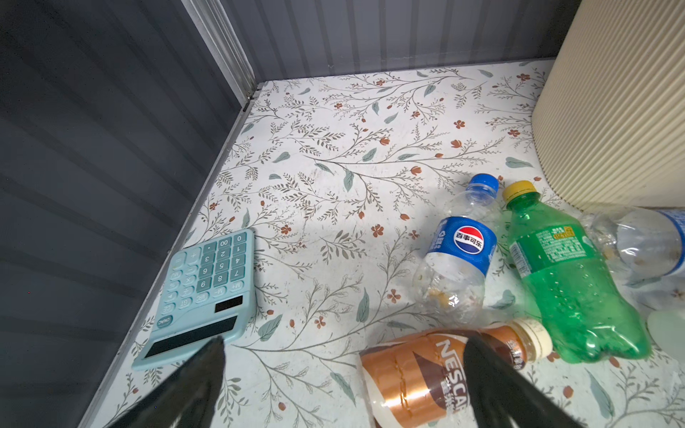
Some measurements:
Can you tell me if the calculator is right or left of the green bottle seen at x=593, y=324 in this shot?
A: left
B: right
A
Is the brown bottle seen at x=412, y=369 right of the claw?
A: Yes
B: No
A
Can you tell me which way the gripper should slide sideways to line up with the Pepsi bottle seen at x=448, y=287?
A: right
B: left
A
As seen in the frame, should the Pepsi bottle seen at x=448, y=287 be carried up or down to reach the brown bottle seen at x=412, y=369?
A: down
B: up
A
